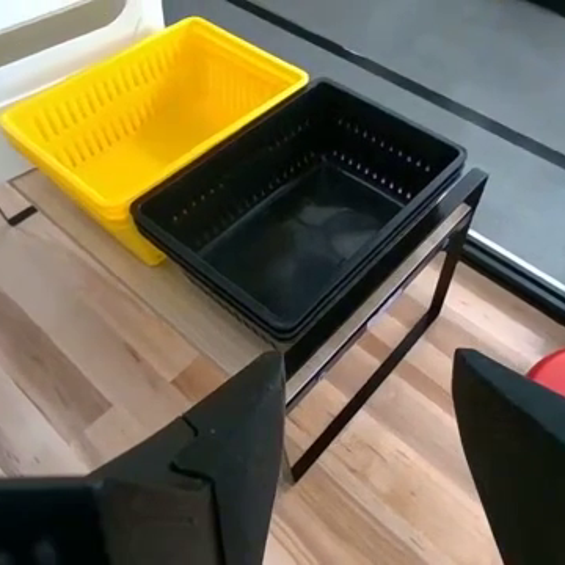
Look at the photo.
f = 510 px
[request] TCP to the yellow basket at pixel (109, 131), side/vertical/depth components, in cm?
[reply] 16.0 to the left; 3.4 up; 26.1 forward
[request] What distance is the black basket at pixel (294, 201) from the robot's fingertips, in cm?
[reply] 23.1
